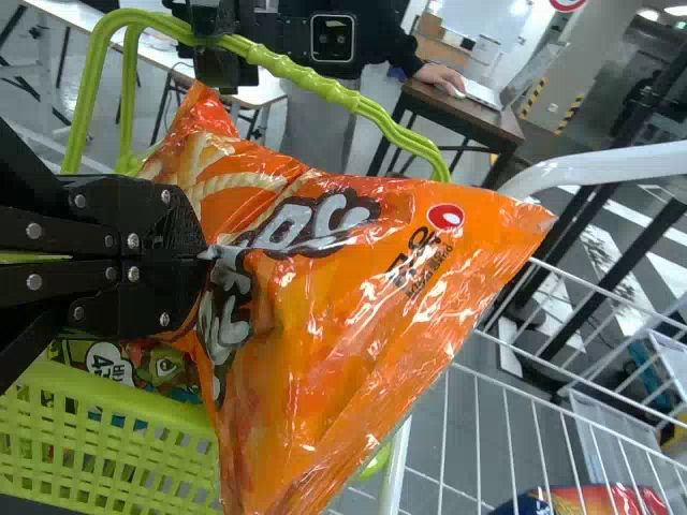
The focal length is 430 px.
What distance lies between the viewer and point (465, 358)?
6.056ft

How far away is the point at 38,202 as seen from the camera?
0.341 feet

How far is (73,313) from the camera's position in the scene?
0.371 feet

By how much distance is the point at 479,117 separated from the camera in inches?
43.66

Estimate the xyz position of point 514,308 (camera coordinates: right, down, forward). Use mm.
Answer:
(847, 273, 2150)

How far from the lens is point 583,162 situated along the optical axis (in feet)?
0.821

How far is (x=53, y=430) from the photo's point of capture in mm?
235

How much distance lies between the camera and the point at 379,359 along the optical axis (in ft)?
0.472

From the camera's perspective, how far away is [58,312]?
0.112m

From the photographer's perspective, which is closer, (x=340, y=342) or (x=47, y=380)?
(x=340, y=342)

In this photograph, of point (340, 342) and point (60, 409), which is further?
point (60, 409)

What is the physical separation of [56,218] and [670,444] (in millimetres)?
2148

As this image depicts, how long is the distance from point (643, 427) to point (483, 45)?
164.5 centimetres

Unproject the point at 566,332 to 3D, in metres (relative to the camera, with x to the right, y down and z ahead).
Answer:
(0.957, 0.340, 1.848)

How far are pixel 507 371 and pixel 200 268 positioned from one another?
192.5 centimetres

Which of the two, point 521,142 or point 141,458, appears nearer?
point 141,458

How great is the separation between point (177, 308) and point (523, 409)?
1845mm
